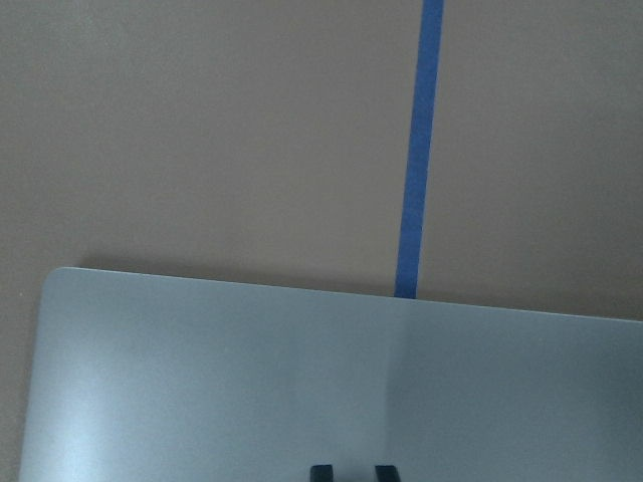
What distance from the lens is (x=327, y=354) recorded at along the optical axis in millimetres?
204

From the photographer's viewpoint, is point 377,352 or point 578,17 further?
point 578,17

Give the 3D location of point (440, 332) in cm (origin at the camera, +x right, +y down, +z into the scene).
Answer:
(5.2, 4.0, 20.5)

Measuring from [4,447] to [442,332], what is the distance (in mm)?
205

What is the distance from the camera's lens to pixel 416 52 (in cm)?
22.4

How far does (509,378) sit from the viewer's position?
0.667 feet

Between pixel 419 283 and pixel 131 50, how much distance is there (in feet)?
0.581

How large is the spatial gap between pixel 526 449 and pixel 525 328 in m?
0.051

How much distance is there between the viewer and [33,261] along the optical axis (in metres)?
0.218

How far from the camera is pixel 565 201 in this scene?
0.719 ft

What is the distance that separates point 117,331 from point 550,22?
24.9 centimetres

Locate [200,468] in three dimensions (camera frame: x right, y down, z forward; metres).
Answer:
(-0.052, 0.096, 0.199)

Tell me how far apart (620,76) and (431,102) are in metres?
0.092

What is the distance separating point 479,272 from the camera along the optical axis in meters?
0.217

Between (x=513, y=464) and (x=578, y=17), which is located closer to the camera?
(x=513, y=464)

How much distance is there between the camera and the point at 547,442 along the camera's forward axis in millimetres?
201

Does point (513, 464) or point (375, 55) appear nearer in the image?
point (513, 464)

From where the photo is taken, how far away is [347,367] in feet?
0.668

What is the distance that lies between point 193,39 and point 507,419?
0.226m

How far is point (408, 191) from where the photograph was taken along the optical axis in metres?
0.220

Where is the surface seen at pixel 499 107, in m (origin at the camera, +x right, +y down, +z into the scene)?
(0.085, -0.064, 0.222)
